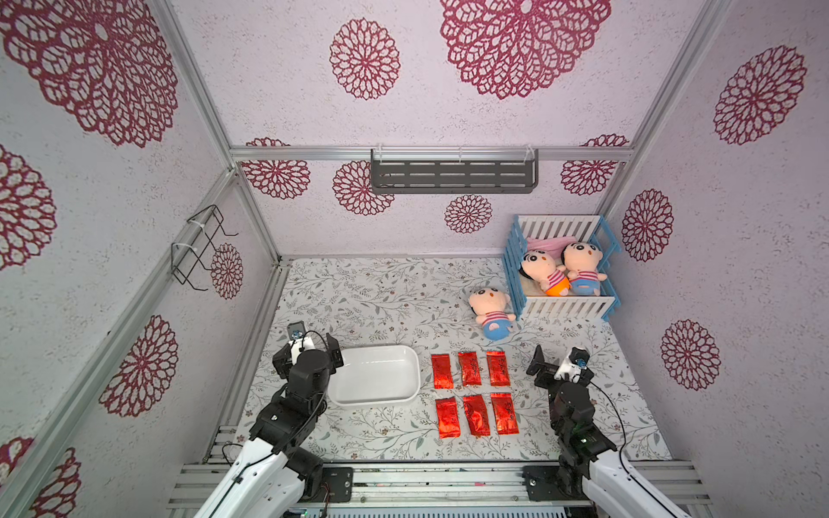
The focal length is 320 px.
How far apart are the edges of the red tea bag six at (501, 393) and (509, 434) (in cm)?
10.4
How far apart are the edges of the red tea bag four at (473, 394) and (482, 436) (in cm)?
10.4
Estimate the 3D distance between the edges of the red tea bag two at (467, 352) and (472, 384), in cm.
9.2
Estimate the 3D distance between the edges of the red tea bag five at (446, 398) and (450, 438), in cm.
9.7
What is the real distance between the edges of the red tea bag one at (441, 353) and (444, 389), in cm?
10.4
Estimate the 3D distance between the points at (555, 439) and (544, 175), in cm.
78.4
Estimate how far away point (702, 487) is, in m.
0.76
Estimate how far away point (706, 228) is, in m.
0.75
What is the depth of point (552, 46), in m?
0.77
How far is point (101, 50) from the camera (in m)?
0.58
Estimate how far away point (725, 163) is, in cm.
70.0
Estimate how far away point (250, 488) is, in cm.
47.3
